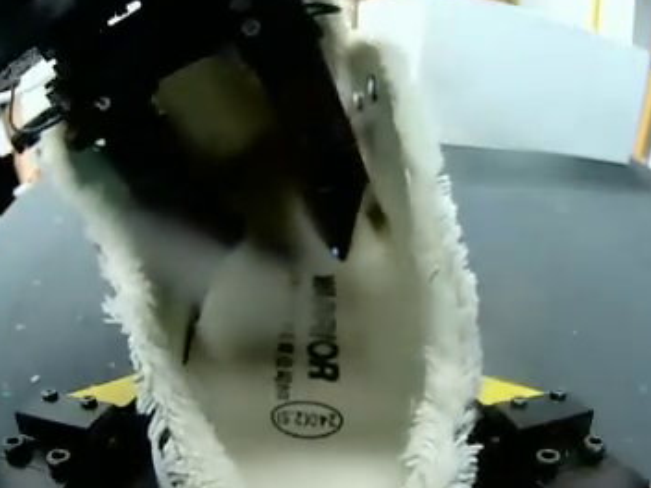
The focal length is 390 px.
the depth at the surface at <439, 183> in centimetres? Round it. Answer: 9
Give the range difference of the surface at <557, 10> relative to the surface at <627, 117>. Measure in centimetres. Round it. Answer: 82
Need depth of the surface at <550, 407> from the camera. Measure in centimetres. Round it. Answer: 7
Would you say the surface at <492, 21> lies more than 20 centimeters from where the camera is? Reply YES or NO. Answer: YES.
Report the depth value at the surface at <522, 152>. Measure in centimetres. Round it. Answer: 35
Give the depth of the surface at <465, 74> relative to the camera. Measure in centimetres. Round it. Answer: 32
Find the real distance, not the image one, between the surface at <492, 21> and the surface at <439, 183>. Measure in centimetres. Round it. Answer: 30
